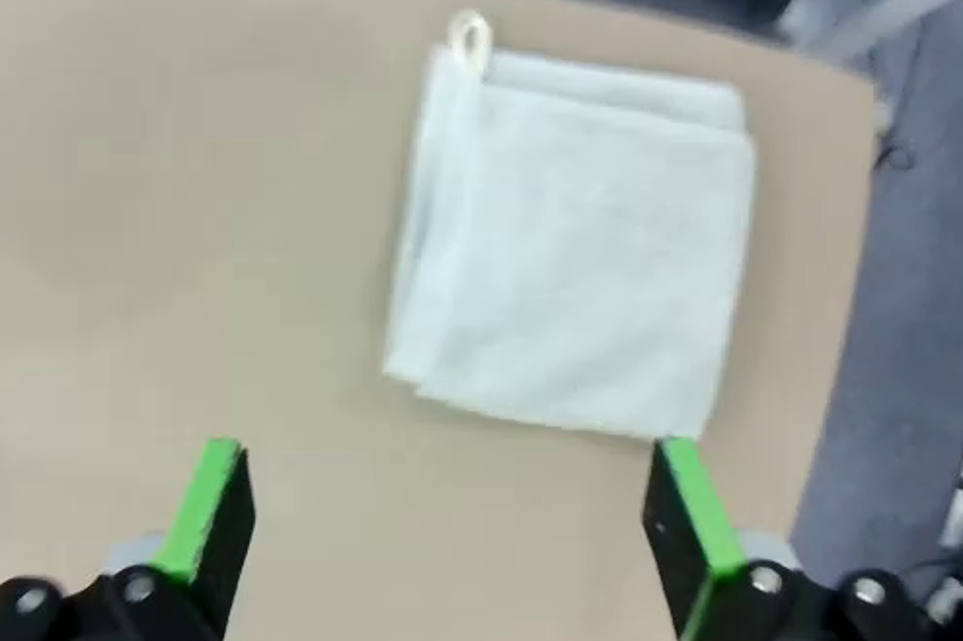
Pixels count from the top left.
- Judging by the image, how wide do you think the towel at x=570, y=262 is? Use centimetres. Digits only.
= 18.5
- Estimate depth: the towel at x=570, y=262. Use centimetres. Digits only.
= 36.5
